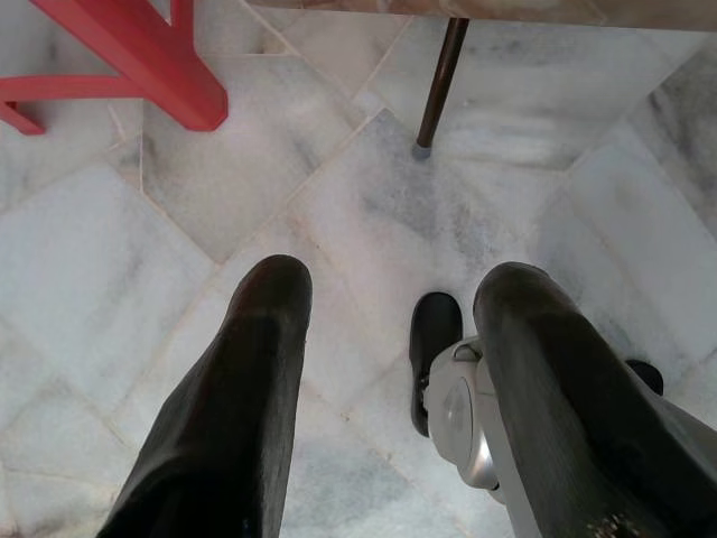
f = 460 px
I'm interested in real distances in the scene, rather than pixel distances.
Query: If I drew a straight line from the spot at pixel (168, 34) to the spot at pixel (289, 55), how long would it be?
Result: The segment joining the spot at pixel (168, 34) and the spot at pixel (289, 55) has a length of 19.1 cm.
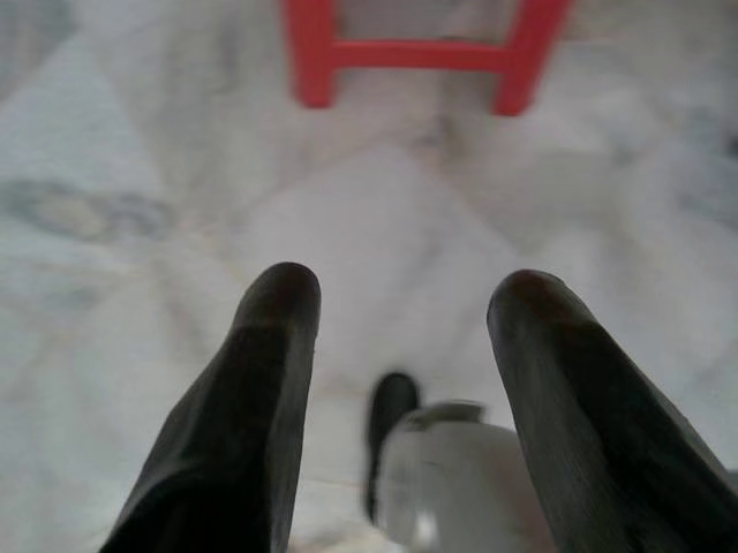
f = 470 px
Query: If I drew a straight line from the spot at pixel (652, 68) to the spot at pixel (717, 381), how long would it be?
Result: The segment joining the spot at pixel (652, 68) and the spot at pixel (717, 381) has a length of 55.0 cm.
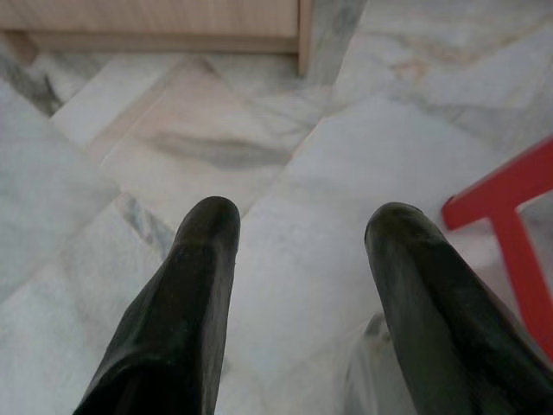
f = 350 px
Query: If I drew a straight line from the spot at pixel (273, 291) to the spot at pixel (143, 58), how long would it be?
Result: The segment joining the spot at pixel (273, 291) and the spot at pixel (143, 58) has a length of 56.8 cm.
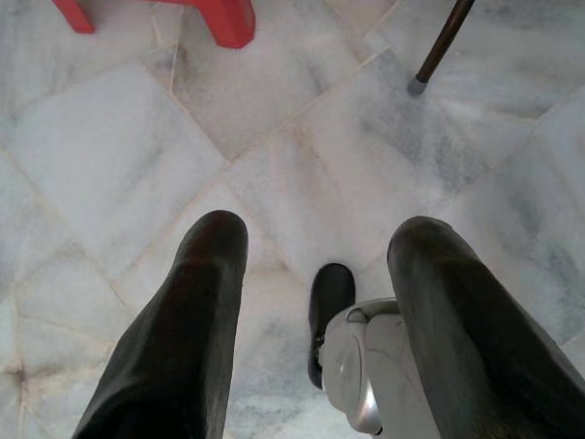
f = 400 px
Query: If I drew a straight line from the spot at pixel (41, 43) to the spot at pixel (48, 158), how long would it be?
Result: The segment joining the spot at pixel (41, 43) and the spot at pixel (48, 158) has a length of 21.3 cm.
